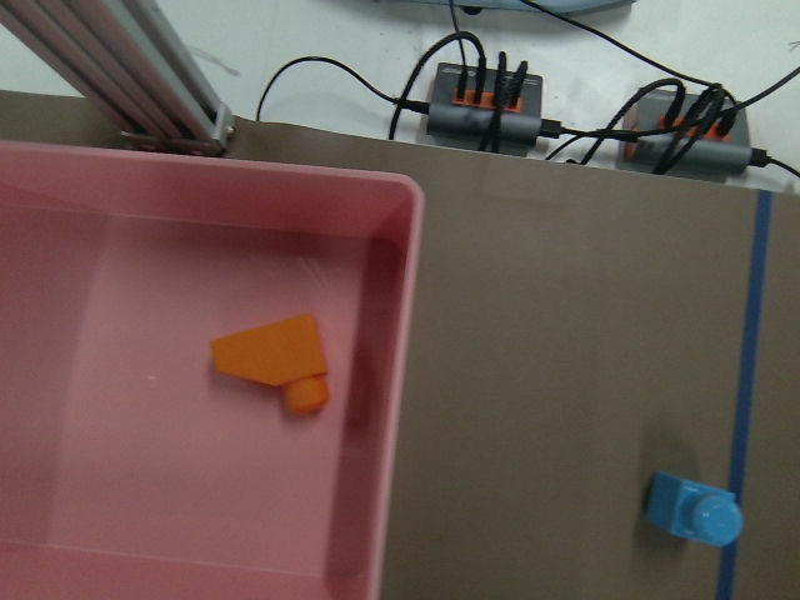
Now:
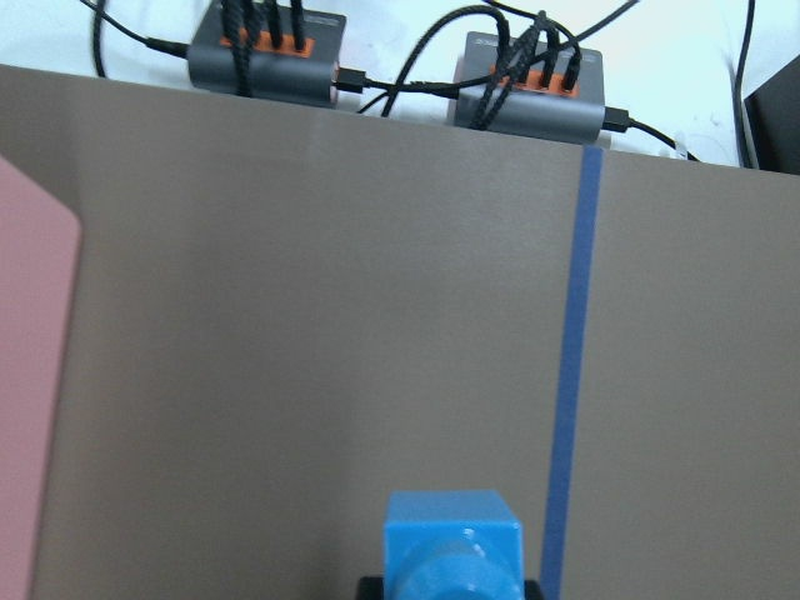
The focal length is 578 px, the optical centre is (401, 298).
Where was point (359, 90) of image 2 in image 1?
[556, 136]
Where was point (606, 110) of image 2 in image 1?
[752, 151]
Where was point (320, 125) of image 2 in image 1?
[562, 174]
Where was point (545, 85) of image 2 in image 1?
[712, 136]
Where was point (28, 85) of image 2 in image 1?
[350, 146]
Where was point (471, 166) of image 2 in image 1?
[674, 205]
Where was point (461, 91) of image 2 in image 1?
[641, 138]
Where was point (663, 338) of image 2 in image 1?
out of view
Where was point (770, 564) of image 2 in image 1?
out of view
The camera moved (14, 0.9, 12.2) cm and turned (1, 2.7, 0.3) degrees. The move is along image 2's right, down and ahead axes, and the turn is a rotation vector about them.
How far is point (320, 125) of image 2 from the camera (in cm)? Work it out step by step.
In image 1: (562, 174)
Lens distortion: small
Without the rotation = (562, 174) rotated by (-1, -2.7, -0.3) degrees = (532, 185)
Disparity in x = 532 - 320 = 212 px
Pixels from centre = 532 - 401 = 131 px
Depth = (focal length * move right - pixels from centre * move ahead) / disparity = (578 * 14 - 131 * 12.2) / 212 = (8092 - 1598.2) / 212 = 6493.8 / 212 = 30.6 cm
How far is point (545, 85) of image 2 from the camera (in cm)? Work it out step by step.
In image 1: (712, 136)
Lens distortion: small
Without the rotation = (712, 136) rotated by (-1, -2.7, -0.3) degrees = (676, 149)
Disparity in x = 676 - 545 = 131 px
Pixels from centre = 676 - 401 = 275 px
Depth = (focal length * move right - pixels from centre * move ahead) / disparity = (578 * 14 - 275 * 12.2) / 131 = (8092 - 3355) / 131 = 4737 / 131 = 36.2 cm
